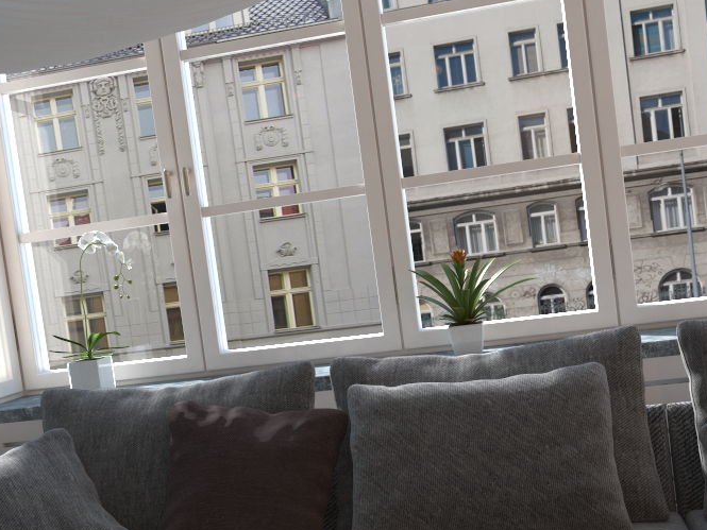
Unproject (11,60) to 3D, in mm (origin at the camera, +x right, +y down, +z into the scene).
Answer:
(-424, -254, 1168)

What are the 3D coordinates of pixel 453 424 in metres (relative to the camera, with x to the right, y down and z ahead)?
(0.24, 0.39, 2.28)

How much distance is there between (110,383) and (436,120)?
5686 centimetres

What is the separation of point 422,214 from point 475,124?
632cm

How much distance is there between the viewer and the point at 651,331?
288cm

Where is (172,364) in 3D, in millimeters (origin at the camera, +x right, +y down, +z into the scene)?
(-626, 346, 3229)

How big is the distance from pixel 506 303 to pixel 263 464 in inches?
2207

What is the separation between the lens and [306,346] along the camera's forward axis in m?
3.15

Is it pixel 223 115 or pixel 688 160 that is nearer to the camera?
pixel 688 160

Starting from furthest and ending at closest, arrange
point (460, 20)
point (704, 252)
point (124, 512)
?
point (460, 20) → point (704, 252) → point (124, 512)

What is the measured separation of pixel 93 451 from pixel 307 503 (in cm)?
67

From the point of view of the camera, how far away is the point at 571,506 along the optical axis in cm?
214

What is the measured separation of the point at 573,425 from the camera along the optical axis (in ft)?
7.29

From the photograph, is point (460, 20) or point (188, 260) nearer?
point (188, 260)

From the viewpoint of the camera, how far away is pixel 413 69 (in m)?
59.0

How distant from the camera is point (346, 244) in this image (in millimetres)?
59829

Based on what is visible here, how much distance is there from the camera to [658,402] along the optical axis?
2.66 meters

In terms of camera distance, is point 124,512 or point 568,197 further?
point 568,197

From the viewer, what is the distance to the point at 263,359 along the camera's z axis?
10.4ft

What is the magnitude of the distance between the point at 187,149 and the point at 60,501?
4.32ft

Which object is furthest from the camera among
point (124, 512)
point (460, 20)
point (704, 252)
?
point (460, 20)

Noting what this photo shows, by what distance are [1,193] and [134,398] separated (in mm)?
1114

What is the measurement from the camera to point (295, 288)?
199 ft
